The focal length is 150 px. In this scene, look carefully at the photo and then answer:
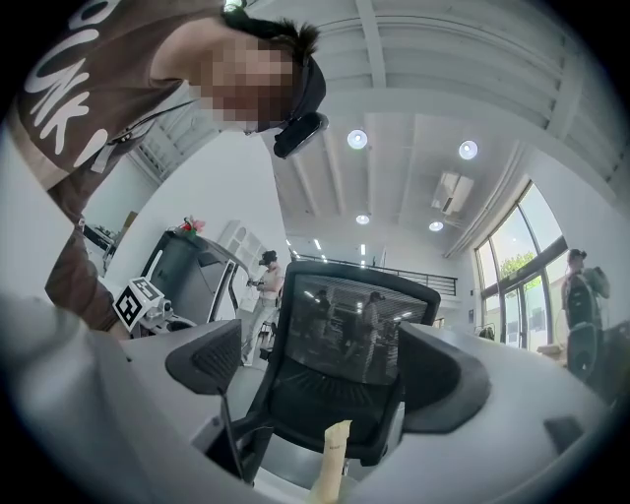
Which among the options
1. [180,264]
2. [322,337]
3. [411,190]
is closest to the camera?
[322,337]

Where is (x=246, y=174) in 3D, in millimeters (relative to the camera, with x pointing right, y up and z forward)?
(-1275, 1402, 2445)

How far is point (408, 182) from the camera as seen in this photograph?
4.128 metres

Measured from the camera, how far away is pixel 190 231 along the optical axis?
834mm

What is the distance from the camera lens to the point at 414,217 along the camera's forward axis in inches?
198.79

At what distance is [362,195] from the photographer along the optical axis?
17.769ft

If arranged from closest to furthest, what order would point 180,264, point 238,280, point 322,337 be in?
1. point 322,337
2. point 180,264
3. point 238,280

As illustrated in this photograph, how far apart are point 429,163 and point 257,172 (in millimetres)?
4608

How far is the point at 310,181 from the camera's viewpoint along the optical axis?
5594 mm

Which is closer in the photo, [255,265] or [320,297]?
[320,297]

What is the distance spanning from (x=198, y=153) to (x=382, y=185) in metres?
5.173

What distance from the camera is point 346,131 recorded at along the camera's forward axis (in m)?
3.573

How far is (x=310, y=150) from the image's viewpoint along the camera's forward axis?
4.405 m

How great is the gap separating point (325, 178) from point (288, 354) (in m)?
5.735

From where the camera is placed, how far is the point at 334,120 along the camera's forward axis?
339.9cm

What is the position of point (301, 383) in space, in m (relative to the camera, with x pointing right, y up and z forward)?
(-0.046, -0.440, 0.396)

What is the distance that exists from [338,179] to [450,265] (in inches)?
212.18

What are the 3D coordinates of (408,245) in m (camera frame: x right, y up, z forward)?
(3.725, 0.195, 5.449)

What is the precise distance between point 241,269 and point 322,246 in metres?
5.937

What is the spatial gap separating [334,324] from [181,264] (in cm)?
90.9

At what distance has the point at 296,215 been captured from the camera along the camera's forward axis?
24.354ft

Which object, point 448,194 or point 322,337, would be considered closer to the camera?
point 322,337

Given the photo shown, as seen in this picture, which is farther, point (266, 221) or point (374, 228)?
point (374, 228)
